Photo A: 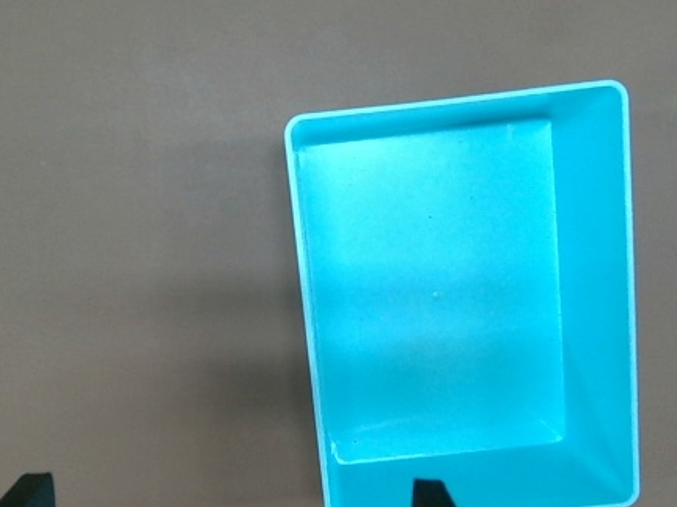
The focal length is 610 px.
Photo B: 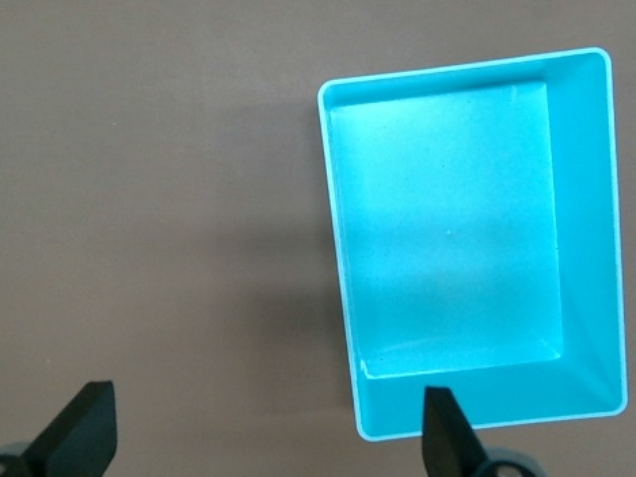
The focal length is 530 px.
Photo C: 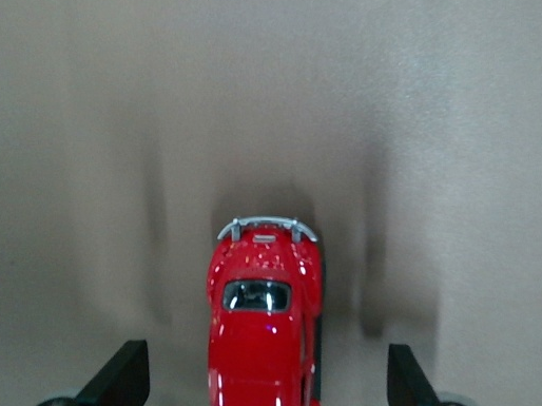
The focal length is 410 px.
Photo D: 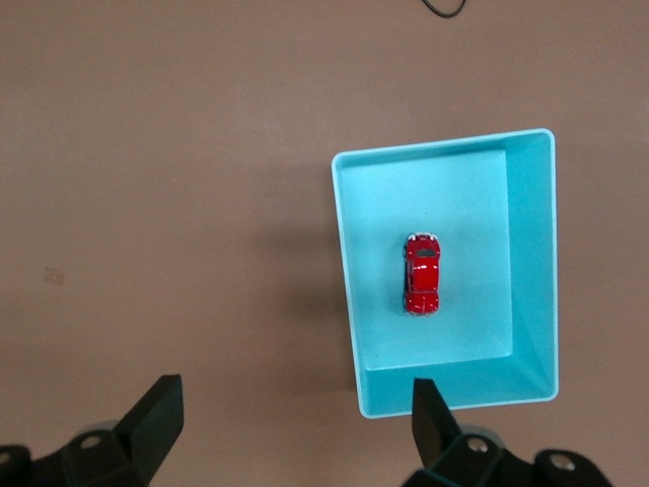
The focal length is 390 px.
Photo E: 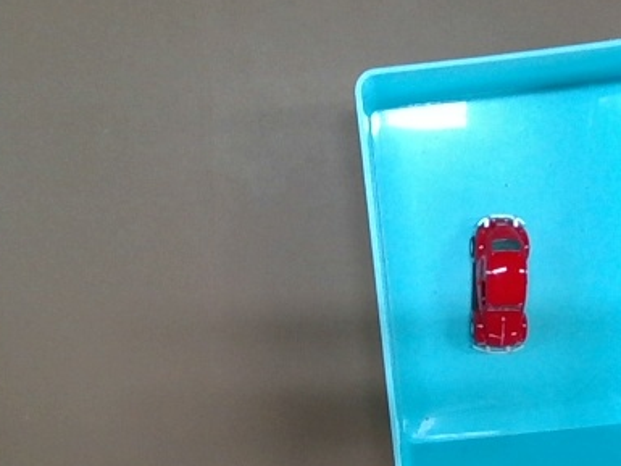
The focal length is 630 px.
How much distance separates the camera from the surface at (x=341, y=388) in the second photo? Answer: ~58.2 cm
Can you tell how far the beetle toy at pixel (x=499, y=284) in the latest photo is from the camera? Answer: ~49.9 cm
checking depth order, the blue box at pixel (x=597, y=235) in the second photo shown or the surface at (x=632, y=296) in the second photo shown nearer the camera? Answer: the blue box at pixel (x=597, y=235) in the second photo shown
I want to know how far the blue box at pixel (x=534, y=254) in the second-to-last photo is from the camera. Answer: ~48.1 cm
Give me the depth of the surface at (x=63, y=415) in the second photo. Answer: ~13.0 cm
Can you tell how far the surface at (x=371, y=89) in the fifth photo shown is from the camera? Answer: ~47.2 cm
